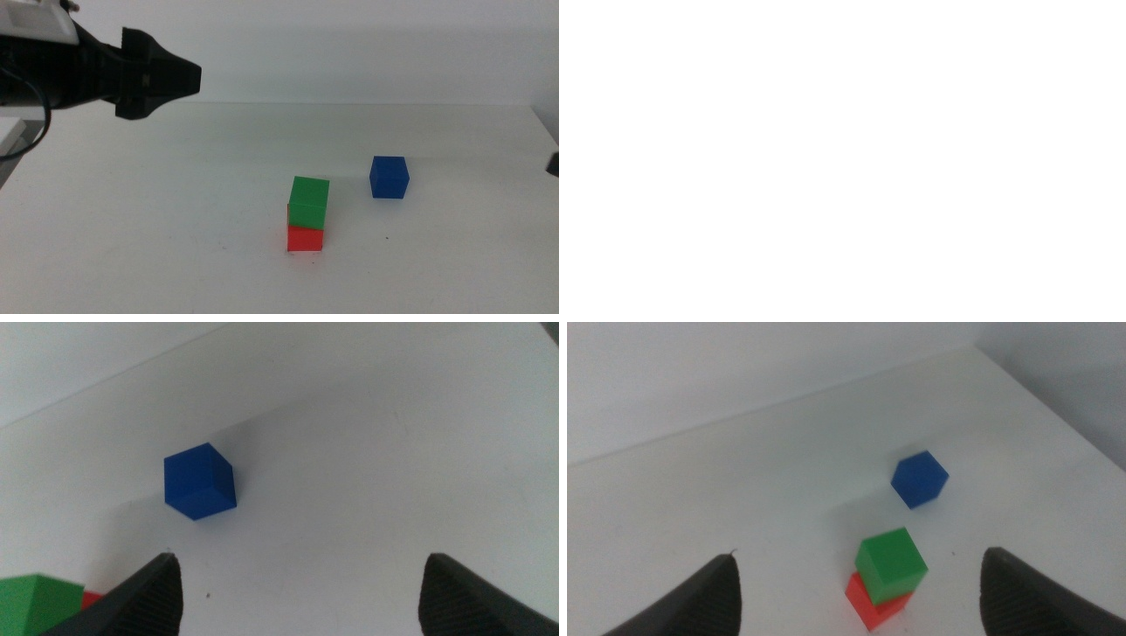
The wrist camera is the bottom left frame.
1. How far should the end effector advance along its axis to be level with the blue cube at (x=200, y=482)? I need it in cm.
24.4 centimeters
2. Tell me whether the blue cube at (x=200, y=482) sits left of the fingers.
yes
